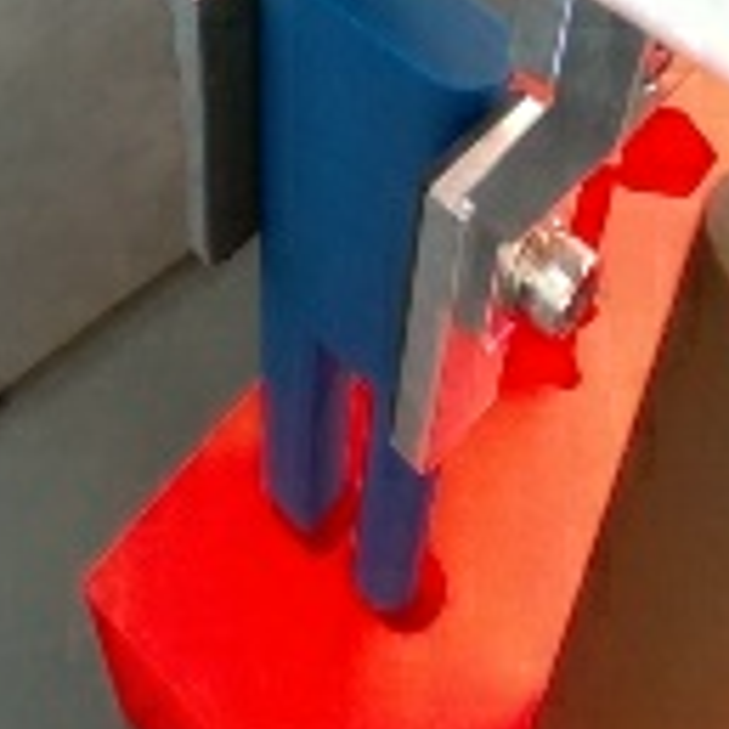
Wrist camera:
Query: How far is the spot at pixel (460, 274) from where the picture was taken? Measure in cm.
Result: 11.0
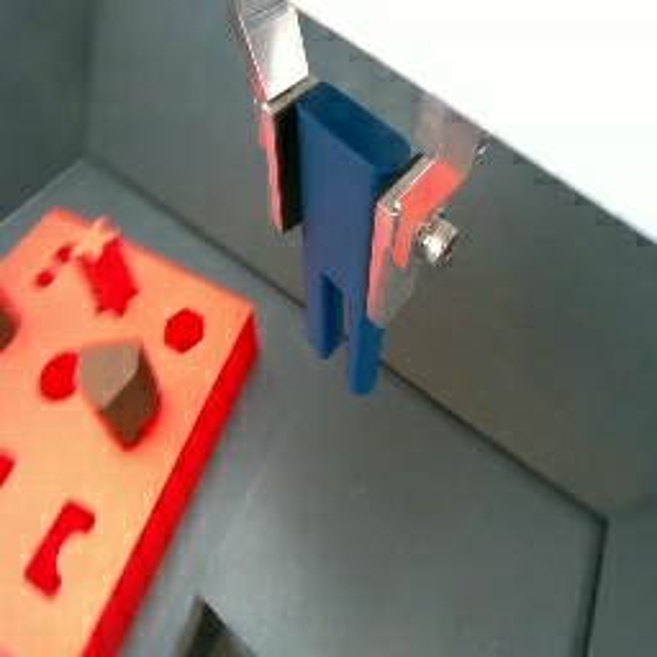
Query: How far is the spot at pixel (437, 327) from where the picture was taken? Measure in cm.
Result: 35.3
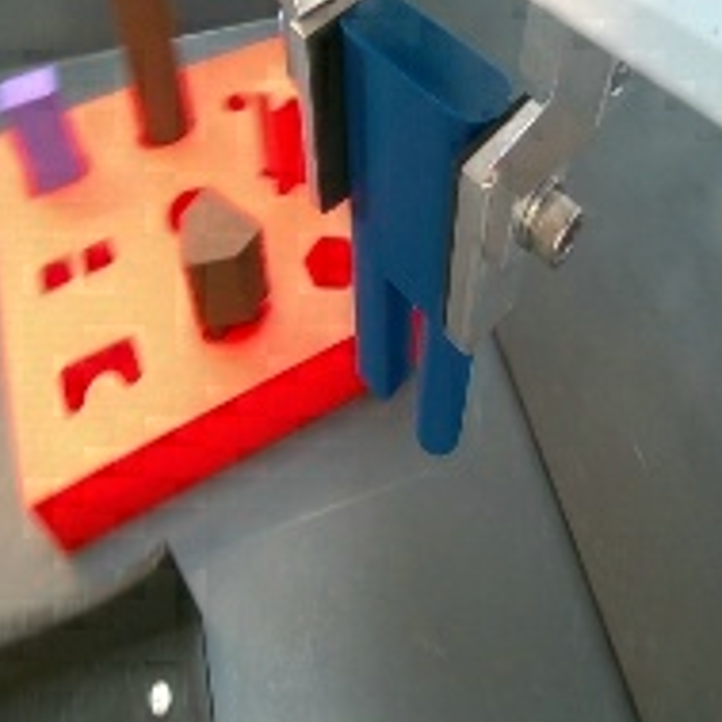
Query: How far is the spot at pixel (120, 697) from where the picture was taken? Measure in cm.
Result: 29.9
